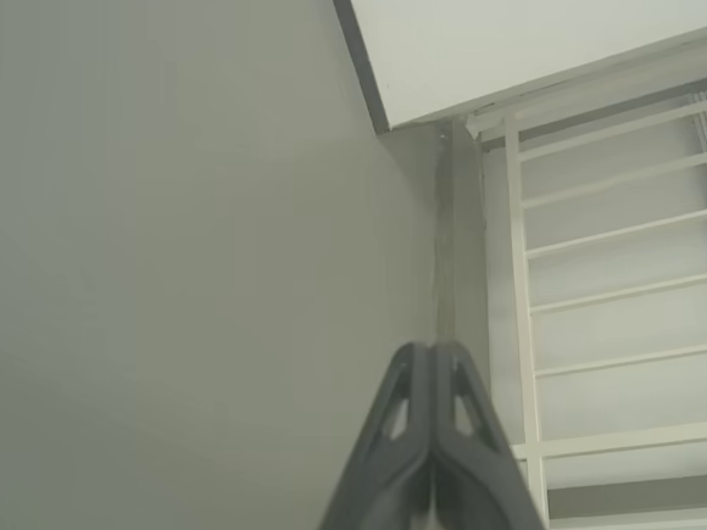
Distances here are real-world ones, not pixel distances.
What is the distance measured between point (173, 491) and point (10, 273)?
303mm

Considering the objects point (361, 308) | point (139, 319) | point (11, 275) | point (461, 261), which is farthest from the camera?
point (461, 261)

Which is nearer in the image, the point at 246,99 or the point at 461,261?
the point at 246,99

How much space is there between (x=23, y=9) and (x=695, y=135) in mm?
1531

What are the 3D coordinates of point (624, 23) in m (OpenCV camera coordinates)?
(0.616, -0.552, 1.274)

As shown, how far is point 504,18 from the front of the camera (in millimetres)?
1349

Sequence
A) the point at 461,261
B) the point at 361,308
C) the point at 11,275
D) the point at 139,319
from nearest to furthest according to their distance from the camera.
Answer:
the point at 11,275, the point at 139,319, the point at 361,308, the point at 461,261

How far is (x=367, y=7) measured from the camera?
4.698ft

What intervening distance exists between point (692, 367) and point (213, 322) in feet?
3.62

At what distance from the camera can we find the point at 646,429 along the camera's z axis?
1.25 m

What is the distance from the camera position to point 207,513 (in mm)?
773

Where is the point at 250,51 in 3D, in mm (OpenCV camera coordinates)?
(-180, -379, 1096)

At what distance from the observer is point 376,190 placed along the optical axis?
1.38m

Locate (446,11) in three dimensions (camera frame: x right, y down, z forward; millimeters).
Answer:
(220, -597, 1380)

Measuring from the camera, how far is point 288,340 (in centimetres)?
98.2

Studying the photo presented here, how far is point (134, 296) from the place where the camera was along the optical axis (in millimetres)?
763

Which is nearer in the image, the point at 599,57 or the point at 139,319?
the point at 139,319

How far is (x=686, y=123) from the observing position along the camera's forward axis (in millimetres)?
1541

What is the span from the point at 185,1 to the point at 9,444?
69.4 cm

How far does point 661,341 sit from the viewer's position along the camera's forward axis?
1.38 m

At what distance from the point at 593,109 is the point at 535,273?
545mm

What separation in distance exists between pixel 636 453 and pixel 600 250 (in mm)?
532

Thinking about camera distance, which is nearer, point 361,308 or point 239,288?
point 239,288
